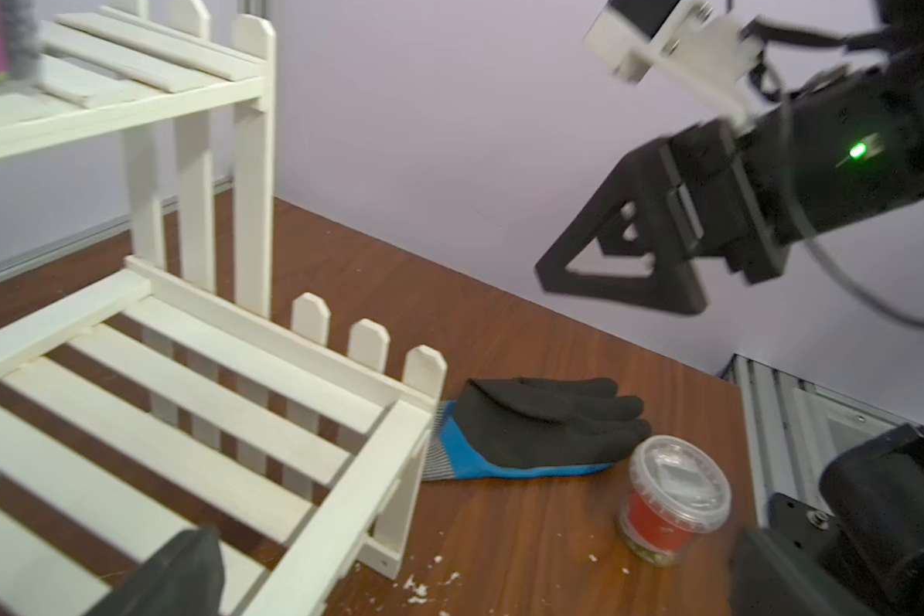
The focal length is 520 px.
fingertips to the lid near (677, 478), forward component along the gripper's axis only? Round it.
Approximately 0.21 m.

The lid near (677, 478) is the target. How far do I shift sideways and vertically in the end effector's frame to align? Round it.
Move the gripper 0.16 m right and 0.23 m down.

